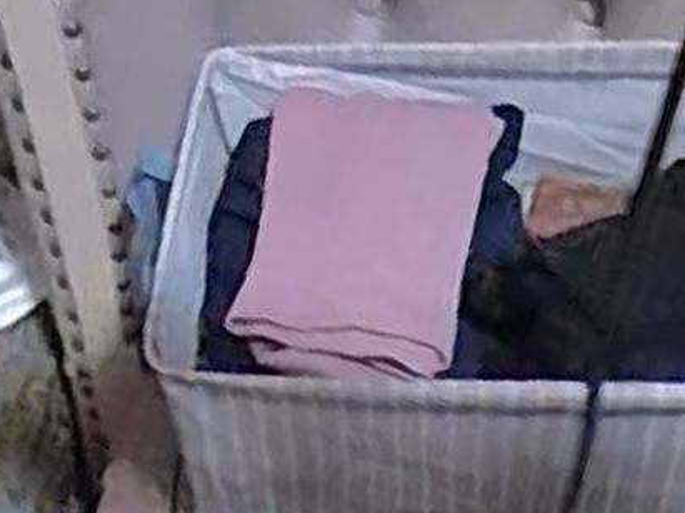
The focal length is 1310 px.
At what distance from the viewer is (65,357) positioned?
97.1 cm

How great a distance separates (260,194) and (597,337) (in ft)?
0.760

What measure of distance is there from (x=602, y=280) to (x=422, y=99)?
0.186 meters

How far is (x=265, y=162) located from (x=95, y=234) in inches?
5.06

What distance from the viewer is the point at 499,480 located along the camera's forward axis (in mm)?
715

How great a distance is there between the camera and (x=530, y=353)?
2.536ft

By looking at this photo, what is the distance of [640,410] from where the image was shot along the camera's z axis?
66.9 cm

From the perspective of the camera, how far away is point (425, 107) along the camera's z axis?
2.816 feet

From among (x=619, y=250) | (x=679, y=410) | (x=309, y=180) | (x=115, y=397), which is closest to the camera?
(x=679, y=410)

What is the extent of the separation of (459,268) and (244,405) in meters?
0.173

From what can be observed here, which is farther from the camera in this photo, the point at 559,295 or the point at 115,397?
the point at 115,397

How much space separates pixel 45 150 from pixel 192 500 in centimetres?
24.2

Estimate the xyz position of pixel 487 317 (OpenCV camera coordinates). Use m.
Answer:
(0.088, 0.037, 0.790)

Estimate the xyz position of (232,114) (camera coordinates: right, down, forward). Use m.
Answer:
(-0.072, -0.092, 0.870)

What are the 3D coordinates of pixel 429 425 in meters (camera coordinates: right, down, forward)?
(0.046, 0.090, 0.690)

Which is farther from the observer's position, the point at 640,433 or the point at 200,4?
the point at 200,4

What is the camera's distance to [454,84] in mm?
856

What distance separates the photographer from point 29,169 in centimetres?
85.7

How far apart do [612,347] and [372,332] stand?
14.0 cm

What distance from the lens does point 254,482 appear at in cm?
74.2

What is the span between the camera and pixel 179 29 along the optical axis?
827mm

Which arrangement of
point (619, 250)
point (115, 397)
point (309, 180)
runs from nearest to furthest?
point (619, 250) < point (309, 180) < point (115, 397)

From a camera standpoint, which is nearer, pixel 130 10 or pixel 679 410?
pixel 679 410
